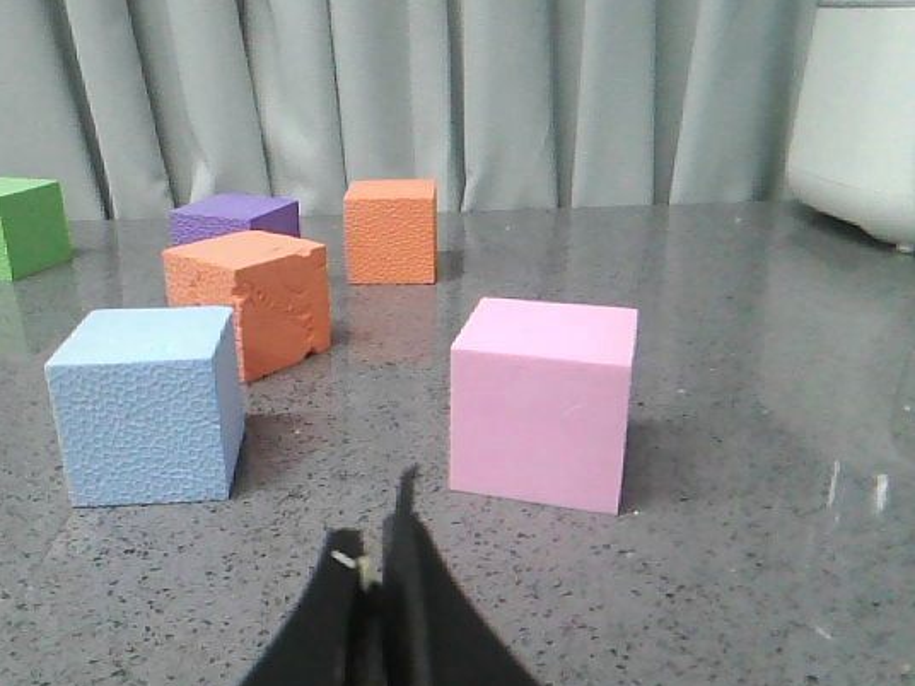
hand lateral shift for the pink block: 6 cm right.
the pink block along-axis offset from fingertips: 17 cm.
